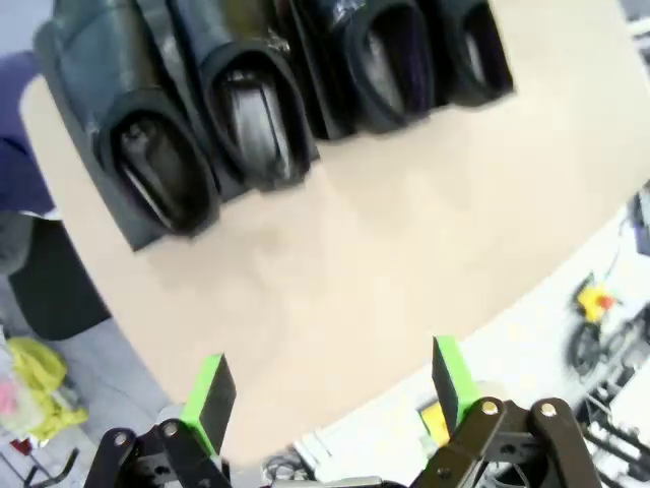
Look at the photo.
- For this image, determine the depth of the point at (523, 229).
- The depth is 537 millimetres.
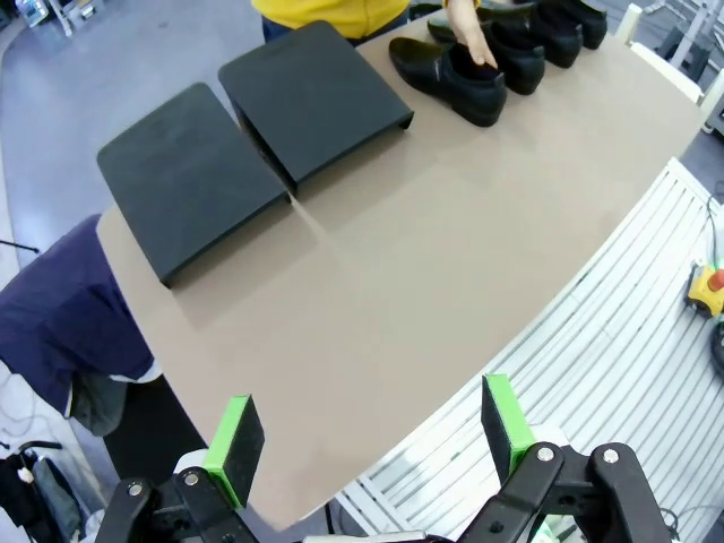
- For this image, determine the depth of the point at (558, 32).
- The depth is 670 millimetres.
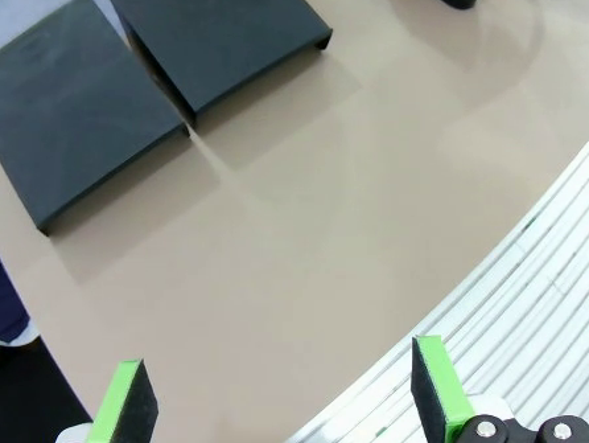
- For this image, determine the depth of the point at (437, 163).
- The depth is 595 millimetres.
